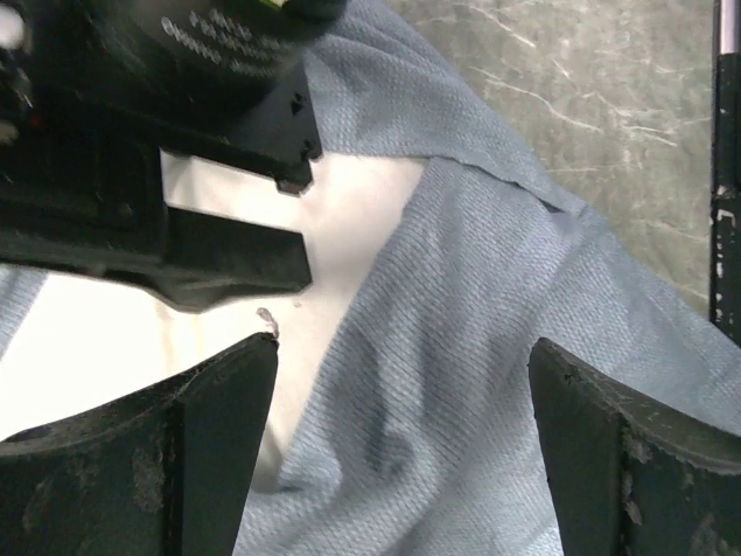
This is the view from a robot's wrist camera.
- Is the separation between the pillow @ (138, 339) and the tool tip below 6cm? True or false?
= false
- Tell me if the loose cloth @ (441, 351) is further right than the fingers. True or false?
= true
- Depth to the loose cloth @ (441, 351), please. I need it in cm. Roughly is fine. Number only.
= 21
